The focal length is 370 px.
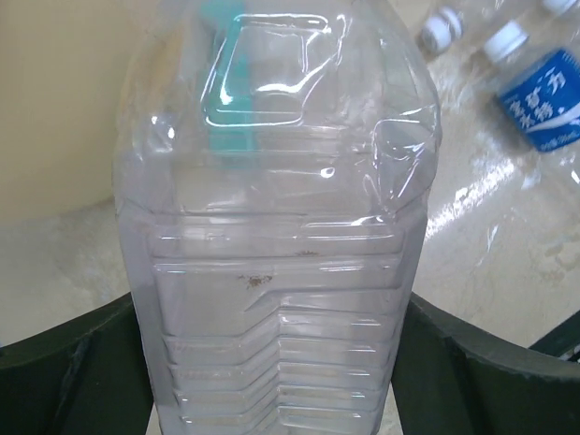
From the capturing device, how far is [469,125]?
35.9 cm

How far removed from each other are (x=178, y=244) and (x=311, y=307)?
43 mm

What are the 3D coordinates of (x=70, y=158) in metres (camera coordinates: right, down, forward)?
(-0.142, -0.038, 0.236)

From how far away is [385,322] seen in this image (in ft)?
0.362

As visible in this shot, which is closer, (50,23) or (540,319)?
(50,23)

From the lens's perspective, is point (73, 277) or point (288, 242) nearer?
point (288, 242)

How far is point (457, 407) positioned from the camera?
0.075 meters

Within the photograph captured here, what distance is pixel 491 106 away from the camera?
1.171 ft

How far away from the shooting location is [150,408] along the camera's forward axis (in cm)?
11.9

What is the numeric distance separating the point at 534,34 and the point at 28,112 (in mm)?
425

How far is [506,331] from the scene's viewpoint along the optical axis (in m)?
0.372

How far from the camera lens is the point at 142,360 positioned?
4.33 inches

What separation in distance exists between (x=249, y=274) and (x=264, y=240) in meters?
0.011

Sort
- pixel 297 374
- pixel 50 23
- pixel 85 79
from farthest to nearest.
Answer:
pixel 85 79 > pixel 50 23 > pixel 297 374

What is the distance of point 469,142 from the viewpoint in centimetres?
36.1

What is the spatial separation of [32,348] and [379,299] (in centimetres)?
8.7

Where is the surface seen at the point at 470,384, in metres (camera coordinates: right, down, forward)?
(0.035, 0.033, 0.069)
